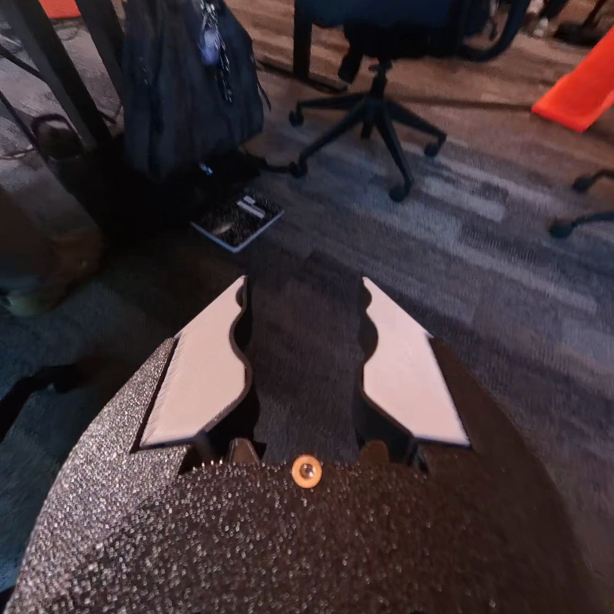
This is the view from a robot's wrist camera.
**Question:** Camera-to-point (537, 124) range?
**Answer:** Approximately 139 cm

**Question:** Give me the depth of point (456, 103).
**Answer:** Approximately 145 cm

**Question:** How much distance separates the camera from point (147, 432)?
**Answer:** Approximately 6 cm

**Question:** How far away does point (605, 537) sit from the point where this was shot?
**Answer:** Approximately 49 cm

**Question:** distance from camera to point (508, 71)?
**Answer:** Approximately 177 cm

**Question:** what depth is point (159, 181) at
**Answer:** Approximately 62 cm

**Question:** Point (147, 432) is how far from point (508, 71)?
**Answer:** Approximately 277 cm

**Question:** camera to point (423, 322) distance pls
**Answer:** Approximately 70 cm

